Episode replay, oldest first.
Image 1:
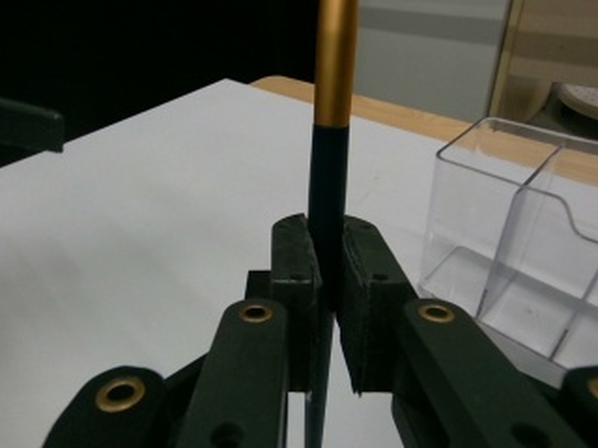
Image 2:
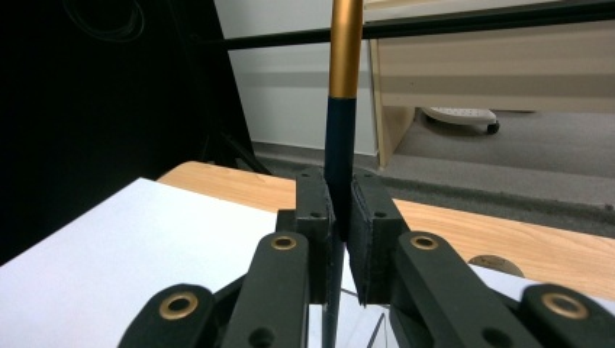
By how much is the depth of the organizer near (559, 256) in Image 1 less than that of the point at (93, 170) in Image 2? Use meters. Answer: 0.882
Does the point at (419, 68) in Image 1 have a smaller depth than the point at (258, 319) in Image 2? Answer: No.
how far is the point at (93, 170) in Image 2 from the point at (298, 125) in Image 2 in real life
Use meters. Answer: 0.896
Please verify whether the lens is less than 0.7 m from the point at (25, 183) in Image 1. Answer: Yes.
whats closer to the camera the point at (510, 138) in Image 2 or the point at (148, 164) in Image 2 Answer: point at (148, 164) in Image 2
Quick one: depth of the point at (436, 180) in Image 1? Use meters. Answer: 0.218
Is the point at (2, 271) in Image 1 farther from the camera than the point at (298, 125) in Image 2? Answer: No.
